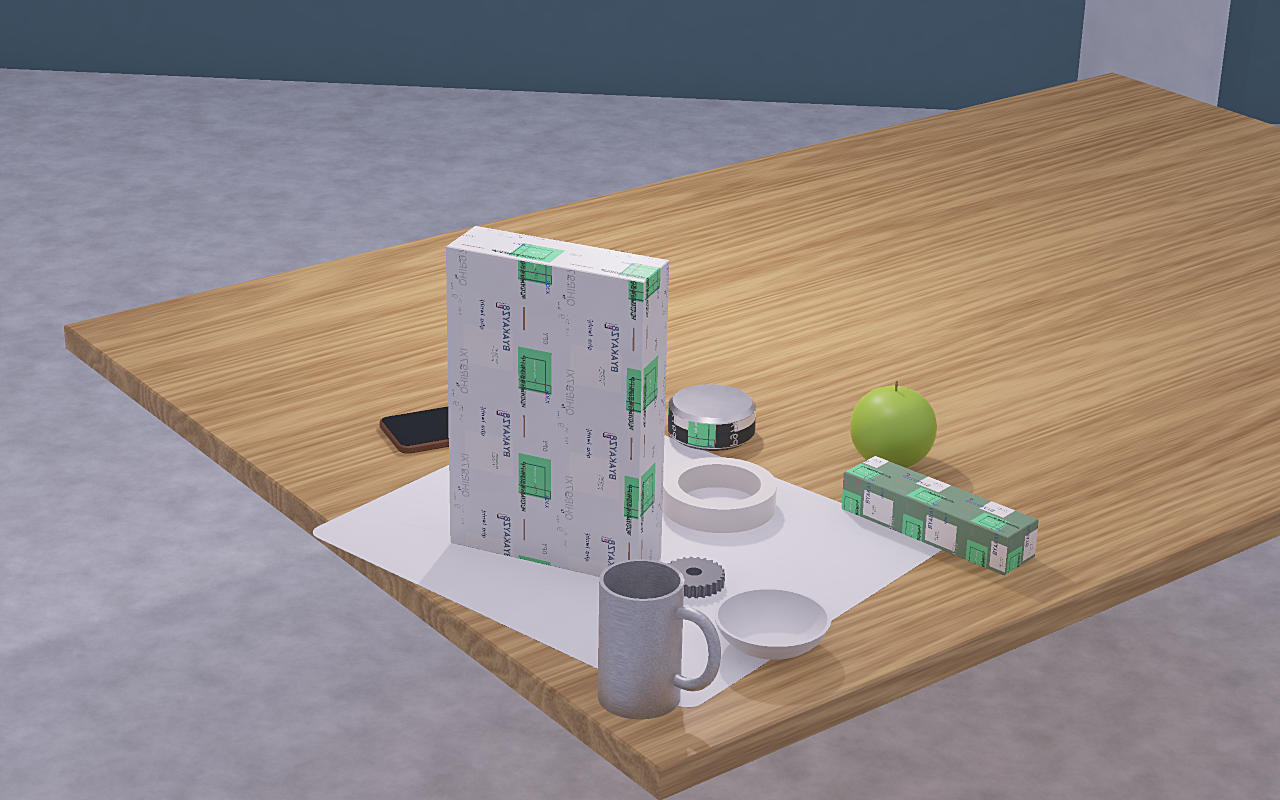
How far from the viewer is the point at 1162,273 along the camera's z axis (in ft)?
8.853

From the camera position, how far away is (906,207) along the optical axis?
2879 mm

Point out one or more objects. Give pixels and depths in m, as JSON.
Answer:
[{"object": "can", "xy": [711, 417], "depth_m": 2.241}]

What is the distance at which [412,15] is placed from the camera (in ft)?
17.214

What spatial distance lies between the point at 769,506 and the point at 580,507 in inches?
8.00

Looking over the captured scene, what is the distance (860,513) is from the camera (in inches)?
84.10

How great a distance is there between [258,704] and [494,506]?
1036 mm

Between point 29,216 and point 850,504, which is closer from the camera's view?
point 850,504

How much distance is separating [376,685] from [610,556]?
42.39 inches

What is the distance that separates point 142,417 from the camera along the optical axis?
12.210 ft

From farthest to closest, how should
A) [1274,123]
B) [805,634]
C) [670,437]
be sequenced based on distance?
[1274,123], [670,437], [805,634]

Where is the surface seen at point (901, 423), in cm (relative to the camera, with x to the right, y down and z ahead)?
(24.3, 2.2, 218.4)

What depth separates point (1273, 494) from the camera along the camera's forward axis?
219.7 cm

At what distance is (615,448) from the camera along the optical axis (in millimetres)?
1968

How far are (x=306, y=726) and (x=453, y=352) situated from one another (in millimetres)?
1063

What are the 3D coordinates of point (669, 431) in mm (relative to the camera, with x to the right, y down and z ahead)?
(29, 30, 2276)

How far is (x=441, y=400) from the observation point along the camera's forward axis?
2.347 metres

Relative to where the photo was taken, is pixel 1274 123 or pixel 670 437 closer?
pixel 670 437
